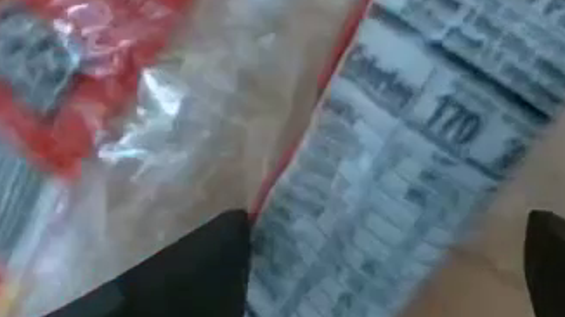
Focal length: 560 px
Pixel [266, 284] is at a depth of 11 cm.
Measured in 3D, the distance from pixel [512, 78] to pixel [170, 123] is 7 cm.
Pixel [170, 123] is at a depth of 12 cm.
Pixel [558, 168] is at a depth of 10 cm.
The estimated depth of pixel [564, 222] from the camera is 9 cm.
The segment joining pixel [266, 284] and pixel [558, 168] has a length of 6 cm.
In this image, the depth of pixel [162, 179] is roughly 12 cm.
